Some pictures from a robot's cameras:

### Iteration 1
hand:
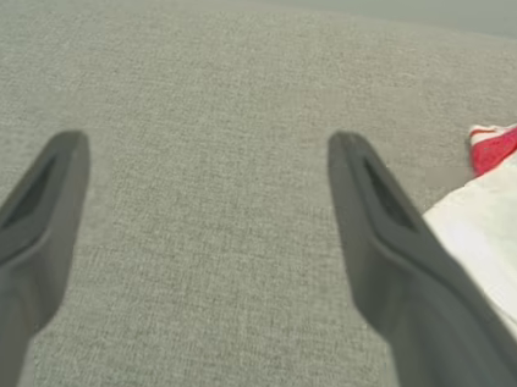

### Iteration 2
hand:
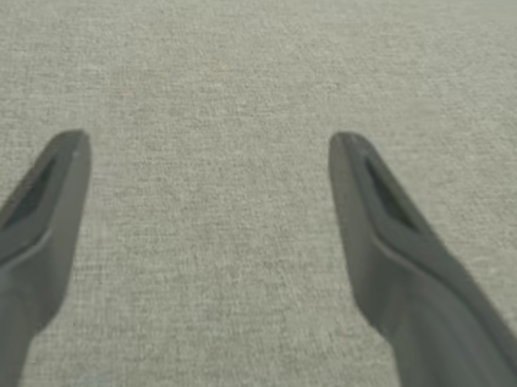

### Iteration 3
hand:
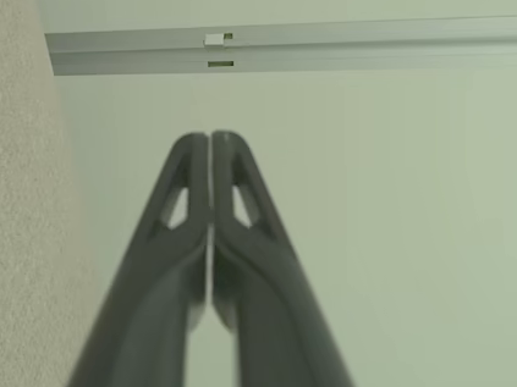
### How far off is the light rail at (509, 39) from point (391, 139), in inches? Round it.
About 7 in apart.

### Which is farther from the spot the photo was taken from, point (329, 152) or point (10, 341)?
point (329, 152)

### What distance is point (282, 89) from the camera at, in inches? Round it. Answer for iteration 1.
Looks like 13 in.

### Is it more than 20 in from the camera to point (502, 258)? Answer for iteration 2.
no

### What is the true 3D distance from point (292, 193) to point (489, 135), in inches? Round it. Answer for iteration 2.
Straight line: 4 in.

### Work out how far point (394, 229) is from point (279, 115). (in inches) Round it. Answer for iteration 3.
They're about 8 in apart.

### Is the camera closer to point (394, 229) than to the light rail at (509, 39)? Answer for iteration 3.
no

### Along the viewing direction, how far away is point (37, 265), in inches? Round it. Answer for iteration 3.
The depth is 15 in.

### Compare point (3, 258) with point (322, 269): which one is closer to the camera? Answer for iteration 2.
Point (3, 258) is nearer.

